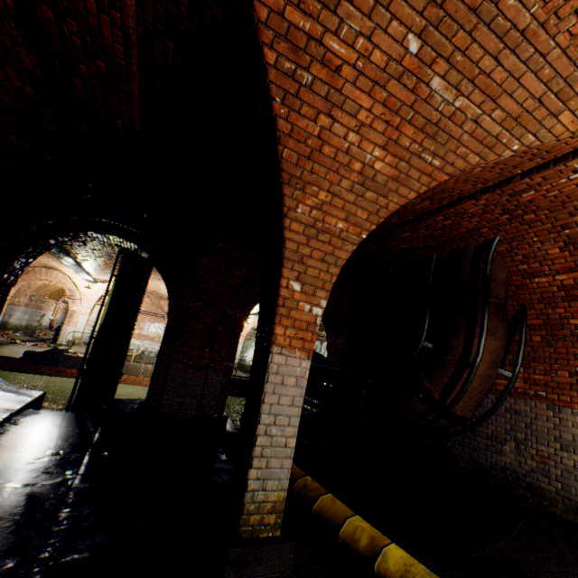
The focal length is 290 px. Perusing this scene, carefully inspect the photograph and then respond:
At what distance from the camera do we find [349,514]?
126 inches

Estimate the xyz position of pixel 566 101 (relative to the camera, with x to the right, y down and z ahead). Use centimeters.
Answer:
(240, -162, 249)

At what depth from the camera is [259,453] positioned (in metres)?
2.62

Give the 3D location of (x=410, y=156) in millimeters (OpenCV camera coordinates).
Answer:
(1181, -1287, 2811)

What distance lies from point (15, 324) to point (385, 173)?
2802 cm

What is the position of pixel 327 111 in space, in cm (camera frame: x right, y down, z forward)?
(33, -150, 245)

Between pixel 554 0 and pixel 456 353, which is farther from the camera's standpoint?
pixel 456 353

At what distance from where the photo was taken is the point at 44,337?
24594mm

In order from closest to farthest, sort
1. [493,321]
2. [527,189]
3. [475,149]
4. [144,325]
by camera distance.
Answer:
1. [475,149]
2. [527,189]
3. [493,321]
4. [144,325]

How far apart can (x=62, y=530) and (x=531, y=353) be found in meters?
7.03

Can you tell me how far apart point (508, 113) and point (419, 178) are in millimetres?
849

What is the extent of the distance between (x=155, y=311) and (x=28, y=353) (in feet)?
22.9

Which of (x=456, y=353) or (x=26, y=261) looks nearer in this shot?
(x=456, y=353)

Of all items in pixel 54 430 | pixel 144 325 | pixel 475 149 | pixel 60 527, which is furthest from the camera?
pixel 144 325

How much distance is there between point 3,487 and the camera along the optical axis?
3.74 m

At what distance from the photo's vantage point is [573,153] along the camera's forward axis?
2.99 m

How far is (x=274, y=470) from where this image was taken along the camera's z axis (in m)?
2.66

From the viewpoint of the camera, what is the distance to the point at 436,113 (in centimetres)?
256

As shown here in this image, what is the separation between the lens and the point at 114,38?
8.52 ft

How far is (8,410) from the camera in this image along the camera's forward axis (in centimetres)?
612

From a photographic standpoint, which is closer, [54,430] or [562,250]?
[562,250]

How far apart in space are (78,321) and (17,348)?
121 inches

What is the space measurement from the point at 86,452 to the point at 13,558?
265cm
